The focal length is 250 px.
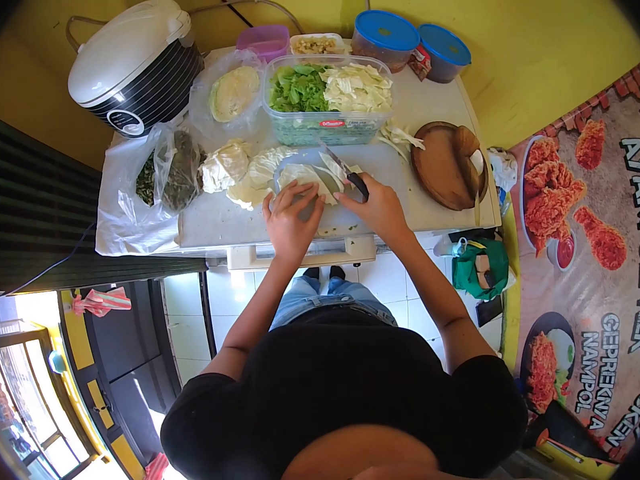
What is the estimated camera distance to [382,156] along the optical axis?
1.455 feet

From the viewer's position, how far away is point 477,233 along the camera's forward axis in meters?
1.278

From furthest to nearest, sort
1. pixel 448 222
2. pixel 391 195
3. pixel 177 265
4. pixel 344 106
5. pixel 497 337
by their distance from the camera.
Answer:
pixel 497 337 > pixel 177 265 > pixel 448 222 > pixel 391 195 > pixel 344 106

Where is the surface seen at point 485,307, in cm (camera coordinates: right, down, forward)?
(114.2, 47.0, 137.1)

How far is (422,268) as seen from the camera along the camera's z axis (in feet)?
1.214

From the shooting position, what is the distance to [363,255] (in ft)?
1.508

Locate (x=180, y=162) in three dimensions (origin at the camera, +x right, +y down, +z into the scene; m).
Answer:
(-0.254, -0.140, 0.380)

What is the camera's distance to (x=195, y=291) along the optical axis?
1.273 meters

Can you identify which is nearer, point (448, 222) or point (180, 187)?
point (180, 187)

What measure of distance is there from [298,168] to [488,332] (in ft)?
5.663

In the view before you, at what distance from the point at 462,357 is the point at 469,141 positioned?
0.399 meters

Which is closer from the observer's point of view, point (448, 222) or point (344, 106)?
point (344, 106)

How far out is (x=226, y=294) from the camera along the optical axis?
128.0 cm

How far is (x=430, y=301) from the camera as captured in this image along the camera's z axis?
37.9cm

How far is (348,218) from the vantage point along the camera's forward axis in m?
0.439

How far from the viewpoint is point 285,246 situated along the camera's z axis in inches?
15.47

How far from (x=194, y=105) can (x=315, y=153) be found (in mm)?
262

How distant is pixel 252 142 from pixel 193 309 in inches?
46.76

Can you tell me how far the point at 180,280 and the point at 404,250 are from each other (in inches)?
52.04

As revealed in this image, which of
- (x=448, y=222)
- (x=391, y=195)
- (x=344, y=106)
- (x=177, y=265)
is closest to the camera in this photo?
(x=344, y=106)

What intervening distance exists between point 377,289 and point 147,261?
46.37 inches

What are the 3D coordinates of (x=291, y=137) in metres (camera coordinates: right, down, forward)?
(-0.050, -0.179, 0.404)

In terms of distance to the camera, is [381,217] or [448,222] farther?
[448,222]
